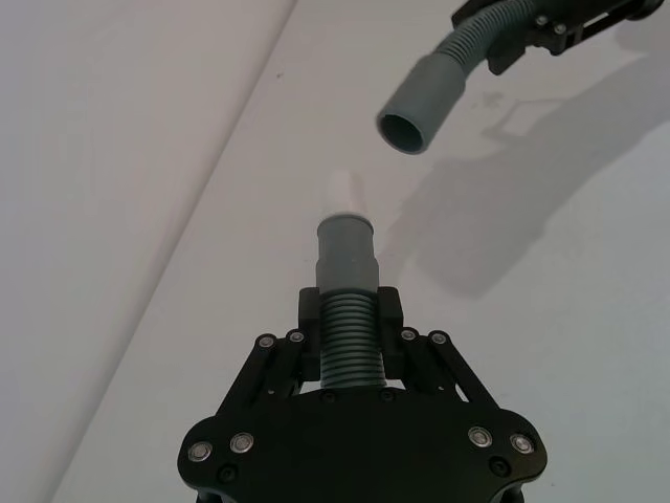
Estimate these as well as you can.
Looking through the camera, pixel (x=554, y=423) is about 20cm away.
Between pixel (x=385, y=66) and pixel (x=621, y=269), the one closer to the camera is pixel (x=621, y=269).
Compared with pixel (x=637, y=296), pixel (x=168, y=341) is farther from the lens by 6cm.
